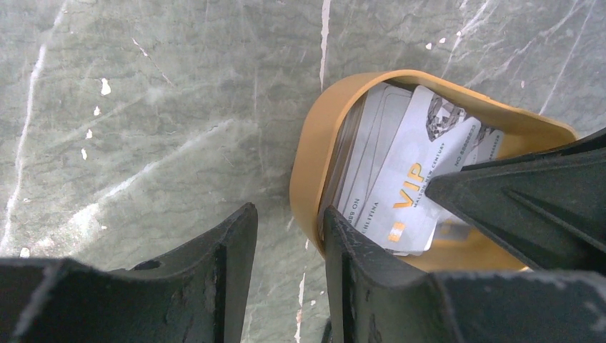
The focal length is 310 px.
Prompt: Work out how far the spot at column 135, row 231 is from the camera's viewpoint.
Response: Estimated at 0.150 meters.

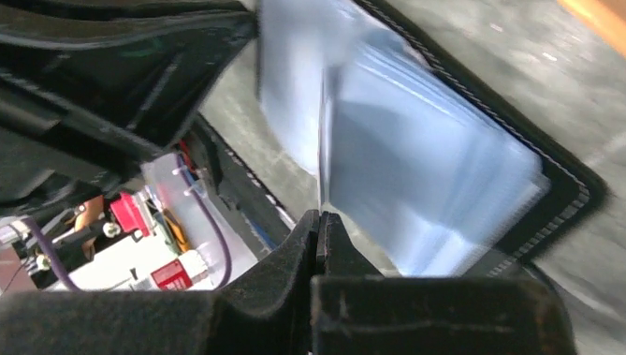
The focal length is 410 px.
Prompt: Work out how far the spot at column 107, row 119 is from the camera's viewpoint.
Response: Estimated at 0.182 meters.

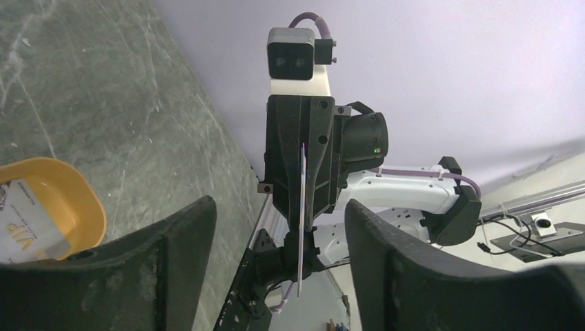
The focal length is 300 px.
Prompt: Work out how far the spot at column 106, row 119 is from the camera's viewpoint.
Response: Estimated at 0.416 meters.

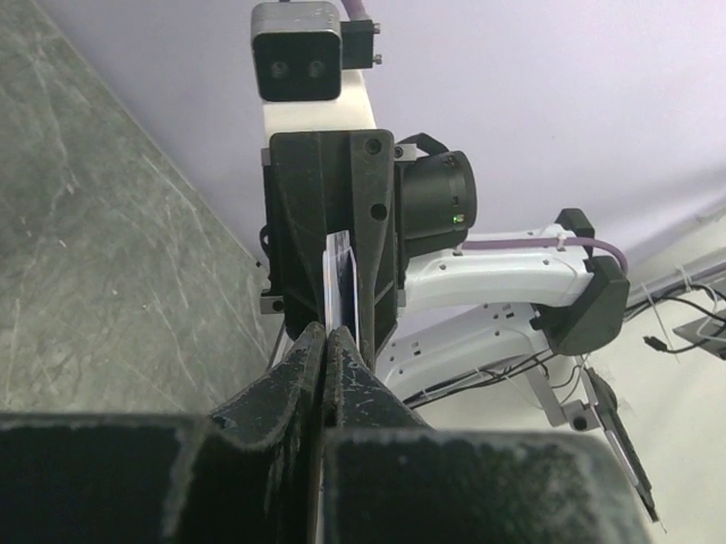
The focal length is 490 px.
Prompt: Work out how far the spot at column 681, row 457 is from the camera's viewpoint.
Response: Estimated at 1.275 meters.

